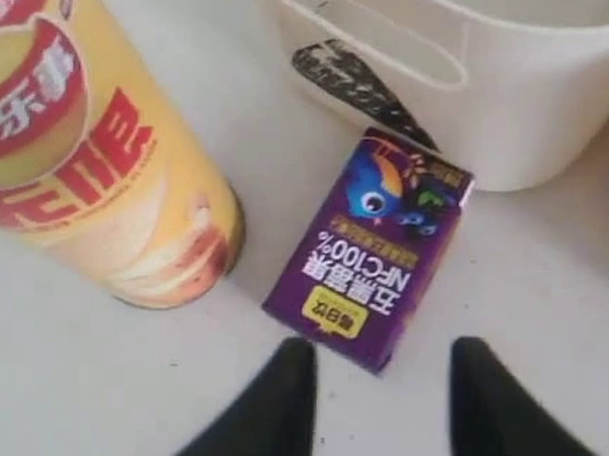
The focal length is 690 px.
Question: Could you estimate how far the circle bin at 483,24 is from the fingertips of the gripper?
Answer: 89 mm from the fingertips.

Question: left or right of the jaws: the purple carton at 352,286
Answer: That's left.

